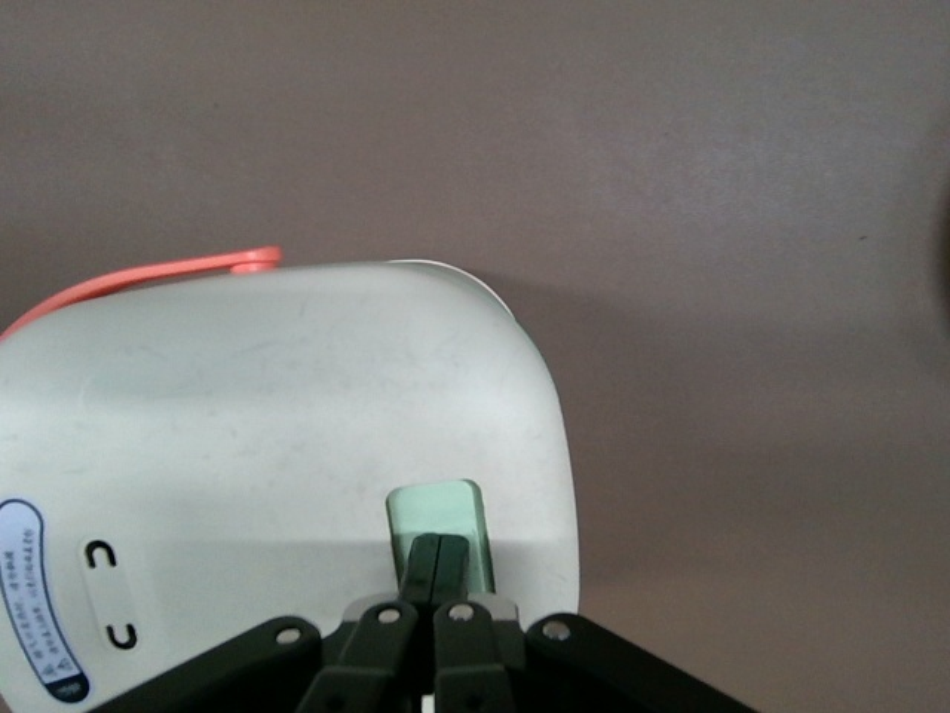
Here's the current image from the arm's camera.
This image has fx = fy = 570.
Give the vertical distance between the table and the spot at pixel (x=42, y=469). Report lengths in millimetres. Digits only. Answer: 182
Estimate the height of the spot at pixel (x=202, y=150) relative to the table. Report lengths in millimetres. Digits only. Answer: 0
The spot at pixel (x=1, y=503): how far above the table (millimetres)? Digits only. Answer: 182
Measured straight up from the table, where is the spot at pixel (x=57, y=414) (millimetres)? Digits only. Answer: 181
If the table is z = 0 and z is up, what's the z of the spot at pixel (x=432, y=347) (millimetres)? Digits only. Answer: 177
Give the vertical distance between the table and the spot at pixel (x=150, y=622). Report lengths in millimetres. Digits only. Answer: 181
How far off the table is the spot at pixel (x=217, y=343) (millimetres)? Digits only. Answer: 178
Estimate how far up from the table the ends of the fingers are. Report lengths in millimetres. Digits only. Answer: 180
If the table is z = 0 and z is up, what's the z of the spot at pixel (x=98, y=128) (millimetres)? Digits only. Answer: 0
